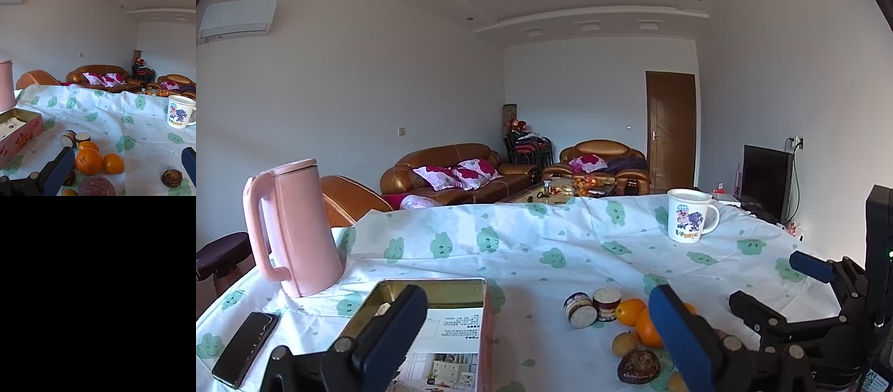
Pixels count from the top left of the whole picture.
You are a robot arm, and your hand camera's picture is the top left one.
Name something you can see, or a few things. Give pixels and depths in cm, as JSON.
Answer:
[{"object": "large orange", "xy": [89, 161], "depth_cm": 19.3}, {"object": "purple passion fruit", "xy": [97, 192], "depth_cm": 12.2}, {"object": "mug", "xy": [182, 112], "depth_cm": 33.7}, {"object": "table", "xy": [147, 125], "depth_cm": 38.2}]

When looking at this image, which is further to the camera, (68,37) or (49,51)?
(68,37)

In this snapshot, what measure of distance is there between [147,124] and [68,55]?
284.6 centimetres

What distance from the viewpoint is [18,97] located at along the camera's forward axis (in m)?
0.587

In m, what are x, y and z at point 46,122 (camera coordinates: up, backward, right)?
(-0.073, -0.389, -0.170)

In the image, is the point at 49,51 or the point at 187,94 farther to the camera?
the point at 187,94

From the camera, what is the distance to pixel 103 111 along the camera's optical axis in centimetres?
47.0

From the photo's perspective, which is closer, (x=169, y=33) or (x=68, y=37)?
(x=68, y=37)

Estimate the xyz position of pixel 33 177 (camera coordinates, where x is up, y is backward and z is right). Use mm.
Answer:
(-49, -66, -46)

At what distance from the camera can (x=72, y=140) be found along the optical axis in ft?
0.882

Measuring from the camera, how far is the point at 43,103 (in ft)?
1.805

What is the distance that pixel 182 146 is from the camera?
0.859 ft

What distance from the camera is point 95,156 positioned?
20.0 cm

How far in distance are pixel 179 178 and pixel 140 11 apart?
4.524m

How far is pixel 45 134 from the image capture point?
12.88 inches

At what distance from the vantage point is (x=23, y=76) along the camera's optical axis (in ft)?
5.237

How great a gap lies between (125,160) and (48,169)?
19.2cm

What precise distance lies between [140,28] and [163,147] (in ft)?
17.285
